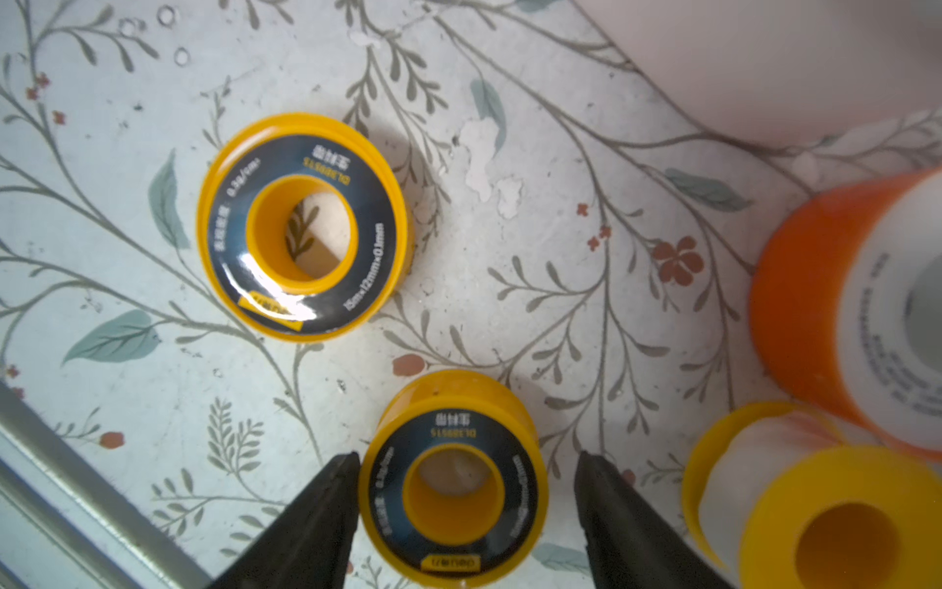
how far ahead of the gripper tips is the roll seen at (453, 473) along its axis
1 cm
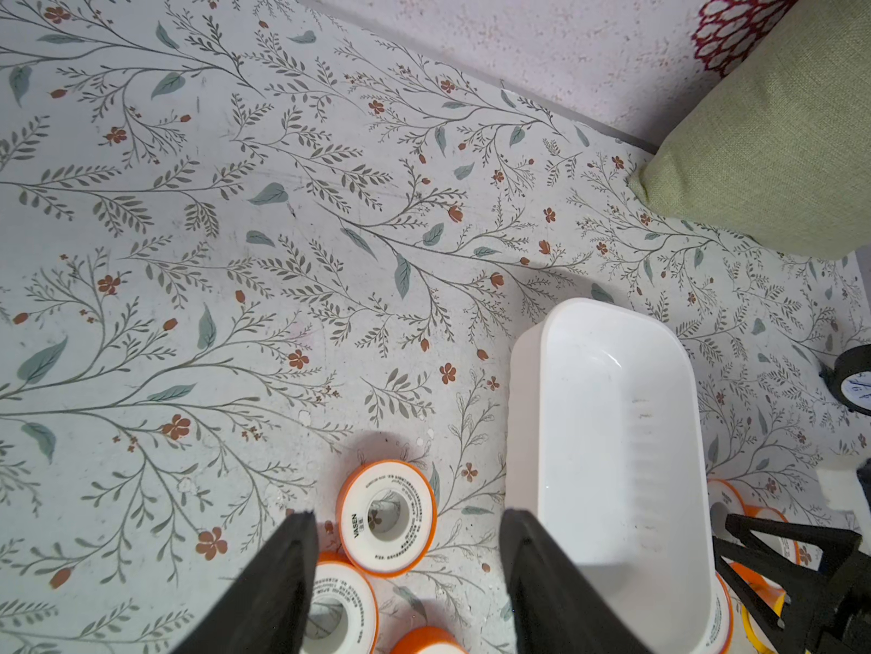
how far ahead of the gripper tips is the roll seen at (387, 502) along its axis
13 cm
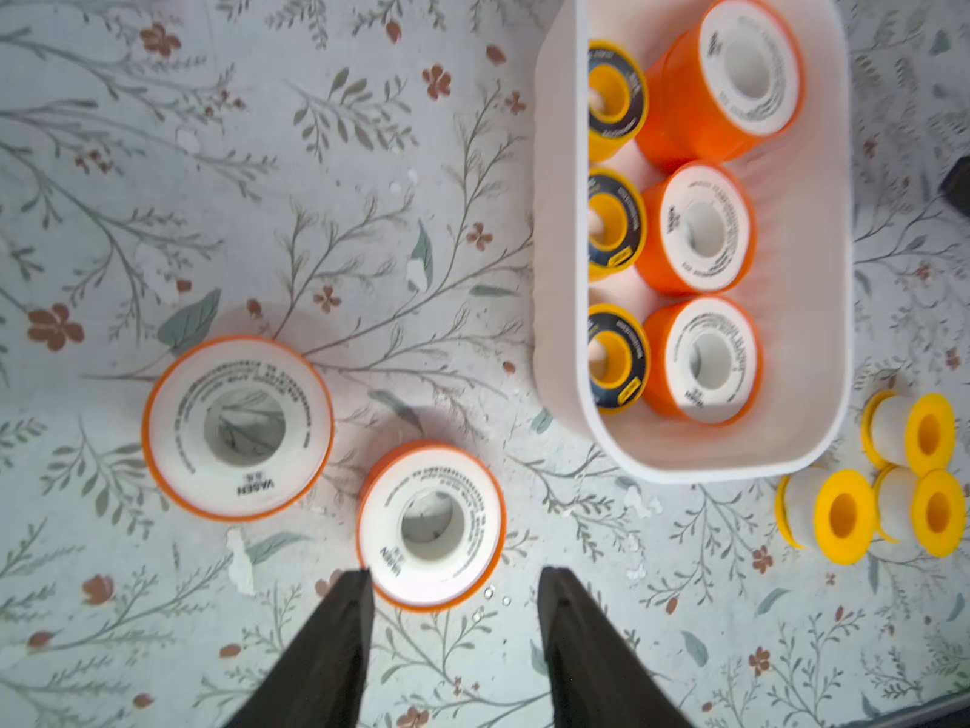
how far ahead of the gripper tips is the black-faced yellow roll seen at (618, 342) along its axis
14 cm
